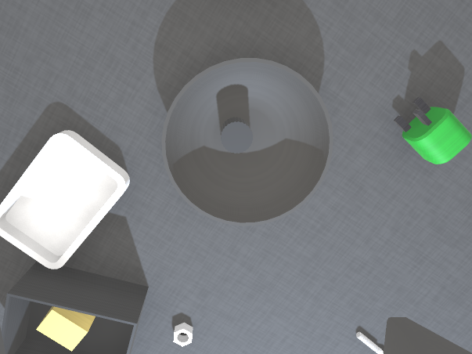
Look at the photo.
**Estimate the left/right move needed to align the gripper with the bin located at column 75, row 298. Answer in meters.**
0.128 m left

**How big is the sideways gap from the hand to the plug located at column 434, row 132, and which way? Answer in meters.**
0.180 m right

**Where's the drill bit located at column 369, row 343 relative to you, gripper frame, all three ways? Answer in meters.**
0.162 m right, 0.215 m down, 0.252 m forward

